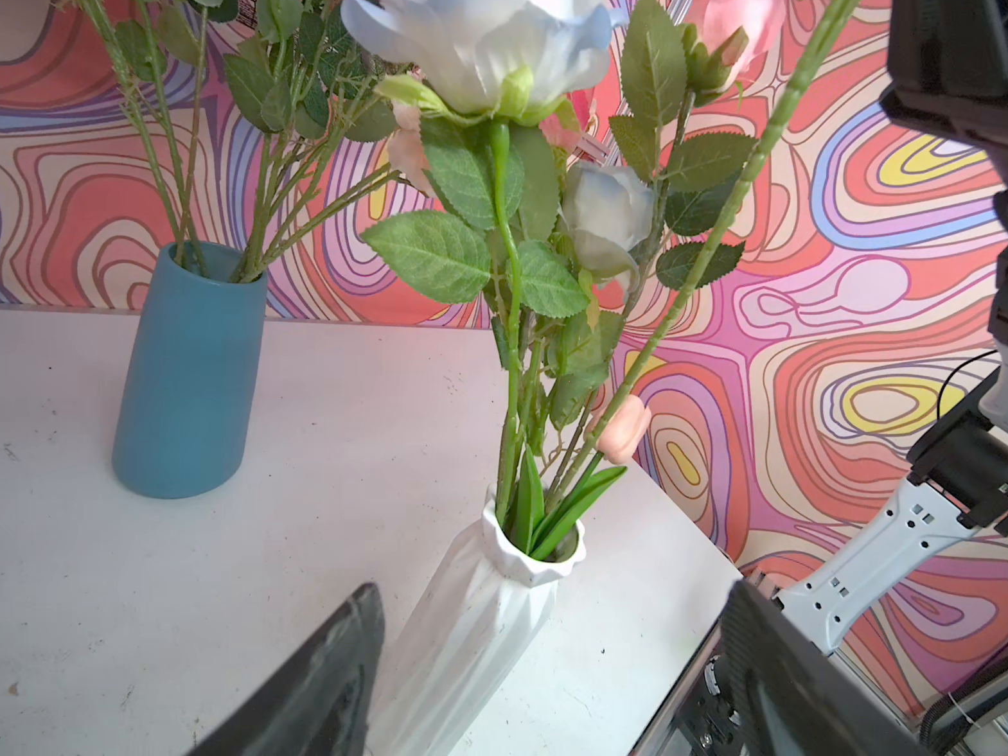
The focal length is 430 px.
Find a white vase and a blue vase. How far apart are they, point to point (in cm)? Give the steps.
White vase: at (483, 607), depth ≈ 25.1 cm
Blue vase: at (179, 444), depth ≈ 37.5 cm
Difference in the image plane ≈ 29.2 cm
Depth difference = 37.5 - 25.1 = 12.4 cm
Straight-line distance = sqrt(difference in the image plane^2 + depth difference^2) = sqrt(29.2^2 + 12.4^2) = 31.7 cm
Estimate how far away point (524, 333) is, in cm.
22.7
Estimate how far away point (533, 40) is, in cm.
13.2
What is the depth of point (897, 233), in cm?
65.1
